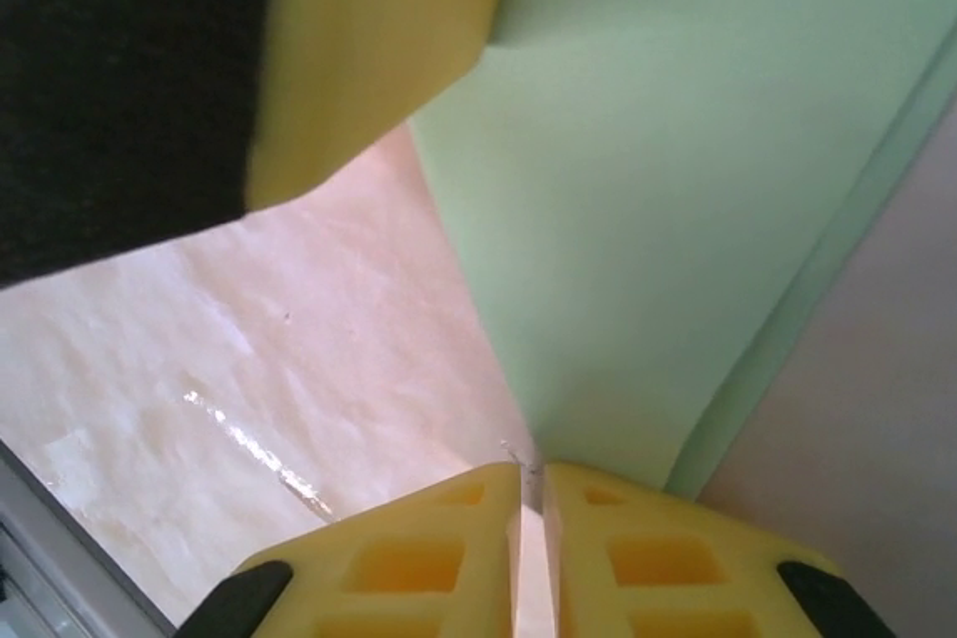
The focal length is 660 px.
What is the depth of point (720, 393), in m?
0.075
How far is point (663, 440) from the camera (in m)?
0.081
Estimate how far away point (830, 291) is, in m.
0.066
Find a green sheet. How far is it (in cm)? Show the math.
Location: (707, 87)
Edges: (500, 18), (861, 234)
Apparent size = sqrt((861 - 500)^2 + (234 - 18)^2) = 421 px
Physical size ≈ 4.6 cm
Distance from the camera = focal length * physical size / apparent size = 660 * 4.6 / 421 = 7.2 cm
